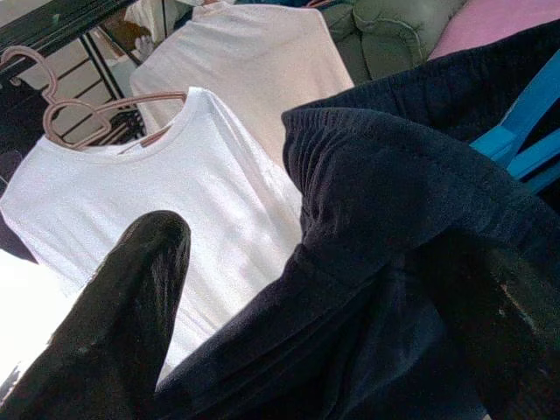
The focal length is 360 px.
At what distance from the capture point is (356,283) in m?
0.086

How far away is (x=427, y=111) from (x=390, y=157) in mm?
96

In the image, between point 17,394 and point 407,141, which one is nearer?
point 17,394

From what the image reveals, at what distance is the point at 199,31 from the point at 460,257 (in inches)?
28.63

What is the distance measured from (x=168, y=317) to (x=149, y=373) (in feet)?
0.051

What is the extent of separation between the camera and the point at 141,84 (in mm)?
701

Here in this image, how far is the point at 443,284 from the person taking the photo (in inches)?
3.64

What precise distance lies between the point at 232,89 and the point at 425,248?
2.248 feet

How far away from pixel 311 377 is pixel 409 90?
0.132 m

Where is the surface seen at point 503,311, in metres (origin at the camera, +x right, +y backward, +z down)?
(0.043, -0.068, 0.020)

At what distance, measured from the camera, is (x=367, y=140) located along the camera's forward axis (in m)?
0.088

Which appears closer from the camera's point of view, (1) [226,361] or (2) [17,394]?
(2) [17,394]

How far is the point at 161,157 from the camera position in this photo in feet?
1.718

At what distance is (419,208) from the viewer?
0.081m

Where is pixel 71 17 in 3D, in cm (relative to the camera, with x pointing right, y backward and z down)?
(-30.6, -49.9, -27.9)

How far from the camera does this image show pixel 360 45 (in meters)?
1.011

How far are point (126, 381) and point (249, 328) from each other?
3.4cm

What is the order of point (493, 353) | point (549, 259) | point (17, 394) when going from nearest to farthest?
point (17, 394)
point (493, 353)
point (549, 259)

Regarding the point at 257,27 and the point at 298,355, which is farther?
the point at 257,27

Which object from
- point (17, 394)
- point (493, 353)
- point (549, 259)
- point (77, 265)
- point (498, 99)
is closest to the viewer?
point (17, 394)

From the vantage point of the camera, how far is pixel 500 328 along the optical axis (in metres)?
0.069

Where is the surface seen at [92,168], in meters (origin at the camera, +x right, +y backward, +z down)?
(-0.282, -0.514, -0.063)

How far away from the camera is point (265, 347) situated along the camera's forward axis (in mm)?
92
